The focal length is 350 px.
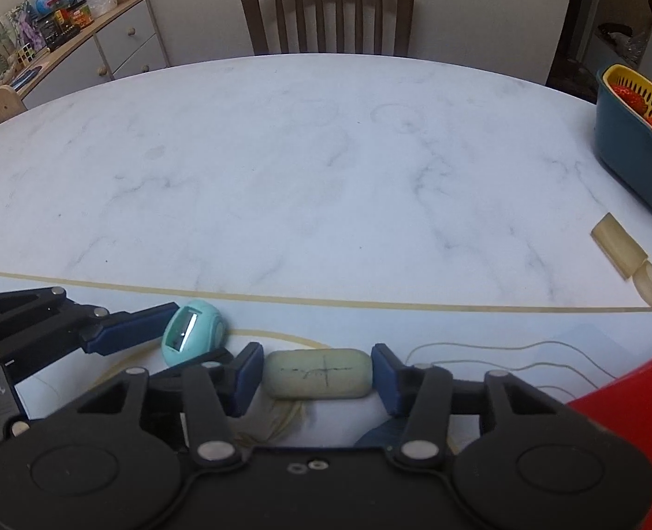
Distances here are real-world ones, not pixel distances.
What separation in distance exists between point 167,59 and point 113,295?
3.567ft

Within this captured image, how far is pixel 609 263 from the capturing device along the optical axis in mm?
191

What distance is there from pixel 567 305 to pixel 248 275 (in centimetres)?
19.9

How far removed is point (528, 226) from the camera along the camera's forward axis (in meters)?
0.210

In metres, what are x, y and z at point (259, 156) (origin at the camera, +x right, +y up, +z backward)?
(-0.051, 0.083, -0.254)

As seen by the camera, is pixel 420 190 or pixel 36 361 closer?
pixel 36 361

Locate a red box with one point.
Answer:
(642, 441)

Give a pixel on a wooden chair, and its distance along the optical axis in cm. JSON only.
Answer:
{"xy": [339, 11], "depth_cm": 77.0}

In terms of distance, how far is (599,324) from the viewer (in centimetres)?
16.9

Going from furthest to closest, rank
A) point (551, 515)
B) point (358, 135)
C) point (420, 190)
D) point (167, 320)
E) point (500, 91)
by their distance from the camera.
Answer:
point (500, 91)
point (358, 135)
point (420, 190)
point (167, 320)
point (551, 515)

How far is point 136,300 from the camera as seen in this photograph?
0.638 feet

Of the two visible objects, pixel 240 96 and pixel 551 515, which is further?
pixel 240 96

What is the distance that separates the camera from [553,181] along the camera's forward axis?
232mm

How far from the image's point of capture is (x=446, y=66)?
0.326 metres

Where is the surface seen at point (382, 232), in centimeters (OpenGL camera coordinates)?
(3.5, 2.0, -21.2)

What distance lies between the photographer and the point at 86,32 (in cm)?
55.2

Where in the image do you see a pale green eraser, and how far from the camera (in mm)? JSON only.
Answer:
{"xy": [318, 373], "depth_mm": 151}

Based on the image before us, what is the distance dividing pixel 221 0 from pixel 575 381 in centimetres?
114.7

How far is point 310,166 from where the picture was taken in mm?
244

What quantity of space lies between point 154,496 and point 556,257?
0.243 meters
